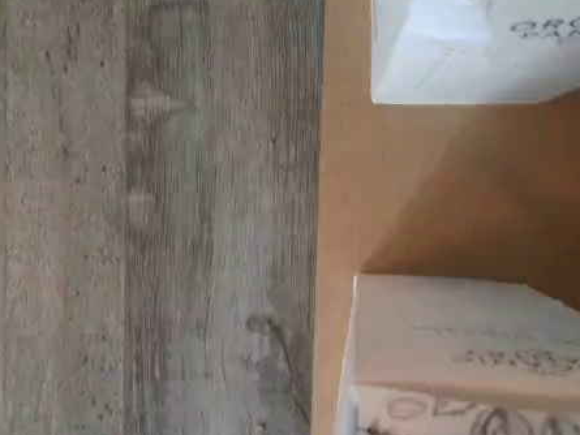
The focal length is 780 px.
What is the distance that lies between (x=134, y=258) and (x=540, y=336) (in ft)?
0.810

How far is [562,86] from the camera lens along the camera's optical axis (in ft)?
0.767

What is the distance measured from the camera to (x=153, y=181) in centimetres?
37.3

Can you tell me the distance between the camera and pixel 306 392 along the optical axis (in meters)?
0.375

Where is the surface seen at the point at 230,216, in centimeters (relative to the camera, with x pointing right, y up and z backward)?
(-2.8, 0.0, -37.2)

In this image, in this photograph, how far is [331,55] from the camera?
0.980ft

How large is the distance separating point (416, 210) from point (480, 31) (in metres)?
0.163

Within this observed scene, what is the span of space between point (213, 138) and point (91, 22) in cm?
7.7

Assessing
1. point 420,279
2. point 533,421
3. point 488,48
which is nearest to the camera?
point 533,421

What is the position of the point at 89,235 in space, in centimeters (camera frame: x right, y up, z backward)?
(-9.3, -0.8, -37.5)

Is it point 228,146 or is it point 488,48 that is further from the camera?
point 228,146

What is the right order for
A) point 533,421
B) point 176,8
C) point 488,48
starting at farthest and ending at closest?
point 176,8 → point 488,48 → point 533,421

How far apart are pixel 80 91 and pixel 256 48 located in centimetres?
8.4

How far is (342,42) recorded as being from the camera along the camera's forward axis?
0.975 ft

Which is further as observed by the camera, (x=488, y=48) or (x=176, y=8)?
(x=176, y=8)

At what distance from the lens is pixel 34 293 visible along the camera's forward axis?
377 millimetres

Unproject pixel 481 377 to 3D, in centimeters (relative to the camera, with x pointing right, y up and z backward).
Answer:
(3.0, -2.5, -12.0)

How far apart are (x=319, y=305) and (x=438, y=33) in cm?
17.1

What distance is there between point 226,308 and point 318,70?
120 mm

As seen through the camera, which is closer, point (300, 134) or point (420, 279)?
point (420, 279)

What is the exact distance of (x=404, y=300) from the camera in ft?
0.706

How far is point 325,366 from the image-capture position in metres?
0.302

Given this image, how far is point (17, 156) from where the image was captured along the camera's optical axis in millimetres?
374
